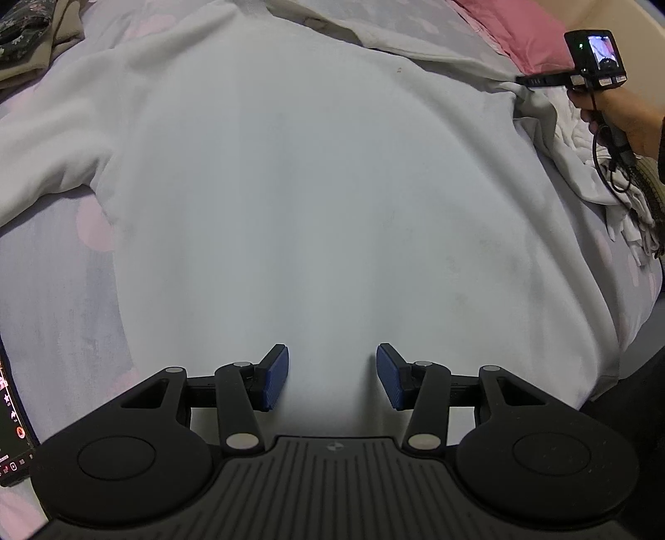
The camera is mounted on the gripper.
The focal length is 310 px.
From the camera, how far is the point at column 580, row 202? 25 centimeters
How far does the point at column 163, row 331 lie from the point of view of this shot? 14 centimeters
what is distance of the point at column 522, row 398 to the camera 7 centimeters
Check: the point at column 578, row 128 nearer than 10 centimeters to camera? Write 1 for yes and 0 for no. 0
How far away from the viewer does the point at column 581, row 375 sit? 18 centimeters
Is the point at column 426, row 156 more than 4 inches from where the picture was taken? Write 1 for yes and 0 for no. 1
